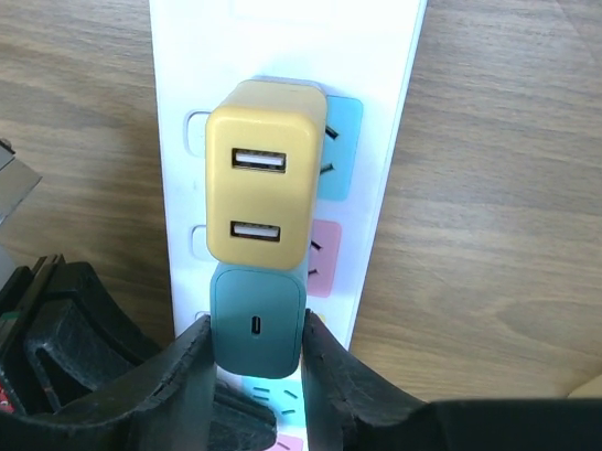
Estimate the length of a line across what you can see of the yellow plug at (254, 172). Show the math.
True size ≈ 2.6 cm
Opposite edges: (207, 166), (316, 180)
Size in the image = √((316 - 207)² + (180 - 166)²) = 110 px
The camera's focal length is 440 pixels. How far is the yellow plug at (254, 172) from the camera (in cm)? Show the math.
Depth = focal length × true size / size in the image = 440 × 2.6 / 110 = 10.4 cm
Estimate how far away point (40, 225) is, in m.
0.230
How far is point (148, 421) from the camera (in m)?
0.071
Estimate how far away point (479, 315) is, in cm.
21.4
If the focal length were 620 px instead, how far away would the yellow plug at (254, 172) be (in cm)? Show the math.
Depth = focal length × true size / size in the image = 620 × 2.6 / 110 = 14.7 cm
